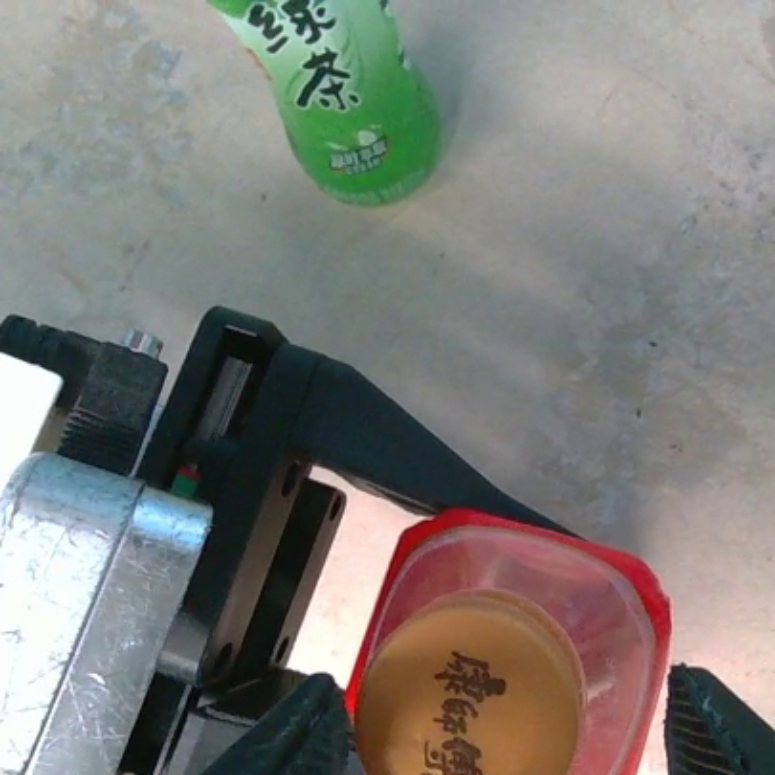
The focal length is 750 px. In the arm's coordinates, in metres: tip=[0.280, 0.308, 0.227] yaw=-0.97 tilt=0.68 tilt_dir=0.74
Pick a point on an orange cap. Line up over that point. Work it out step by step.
Orange cap: pixel (467, 714)
Where the gripper would land: (507, 710)
Gap right in the picture ≈ -0.005 m
Gap up in the picture ≈ 0.000 m
Picture right, in the arm's axes = (cos(yaw), sin(yaw)) = (cos(-0.97), sin(-0.97)) = (0.565, -0.825)
Picture up, in the arm's axes = (-sin(yaw), cos(yaw)) = (0.825, 0.565)
Move = gap right × picture right + gap up × picture up = -0.005 × (0.565, -0.825) + 0.000 × (0.825, 0.565) = (-0.003, 0.004) m
Target = tip + move = (0.280, 0.308) + (-0.003, 0.004) = (0.277, 0.312) m
Distance to move = √((-0.003)² + 0.004²) = 0.005 m
Lined up before moving (within 0.02 m)? 0.005 < 0.02, so yes
